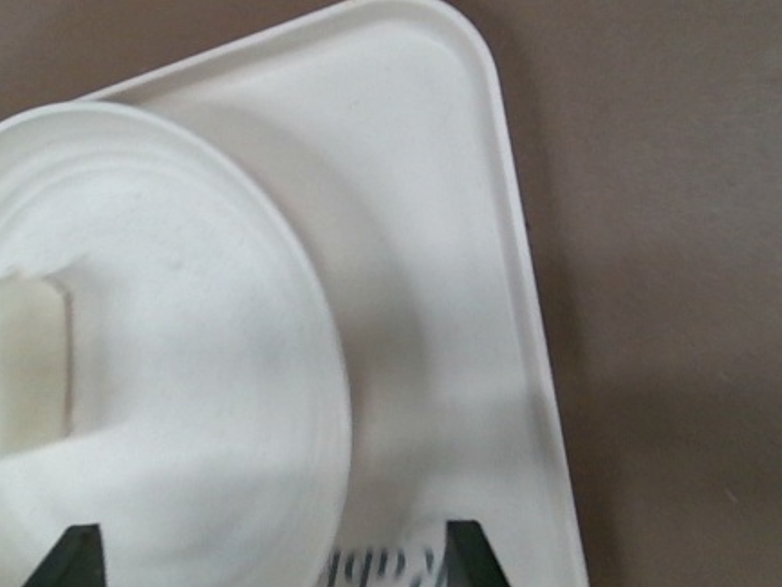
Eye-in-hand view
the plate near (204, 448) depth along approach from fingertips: 0.082m
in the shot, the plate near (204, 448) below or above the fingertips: above
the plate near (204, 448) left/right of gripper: left
